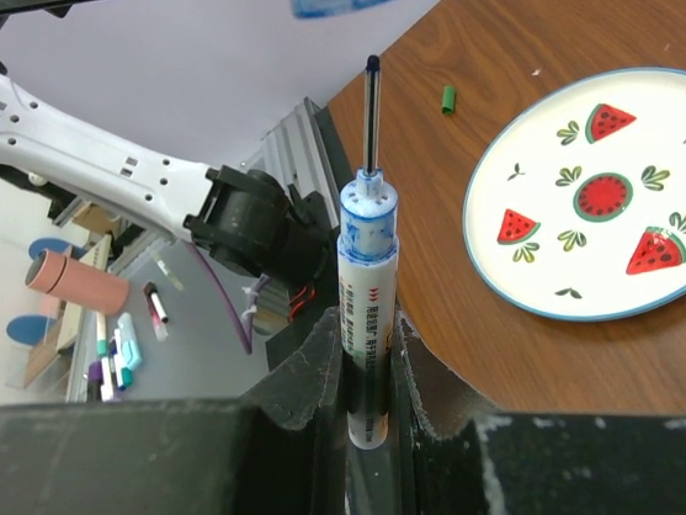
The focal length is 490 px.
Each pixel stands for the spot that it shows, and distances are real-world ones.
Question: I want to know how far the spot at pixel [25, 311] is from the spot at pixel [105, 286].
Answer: The distance separating the spot at pixel [25, 311] and the spot at pixel [105, 286] is roughly 191.9 centimetres.

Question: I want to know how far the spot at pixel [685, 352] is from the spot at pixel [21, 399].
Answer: The distance separating the spot at pixel [685, 352] and the spot at pixel [21, 399] is roughly 252.8 centimetres.

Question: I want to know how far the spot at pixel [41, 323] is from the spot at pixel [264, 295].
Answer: The distance separating the spot at pixel [41, 323] and the spot at pixel [264, 295] is roughly 206.3 centimetres.

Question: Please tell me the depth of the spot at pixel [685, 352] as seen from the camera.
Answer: The z-distance from the camera to the spot at pixel [685, 352] is 27.6 centimetres.

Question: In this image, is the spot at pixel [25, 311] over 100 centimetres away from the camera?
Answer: Yes.

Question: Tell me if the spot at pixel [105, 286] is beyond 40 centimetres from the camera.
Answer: Yes.

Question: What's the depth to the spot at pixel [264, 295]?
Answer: From the viewpoint of this photo, the spot at pixel [264, 295] is 57.5 centimetres away.

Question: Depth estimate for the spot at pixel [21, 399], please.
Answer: In this image, the depth of the spot at pixel [21, 399] is roughly 215.7 centimetres.

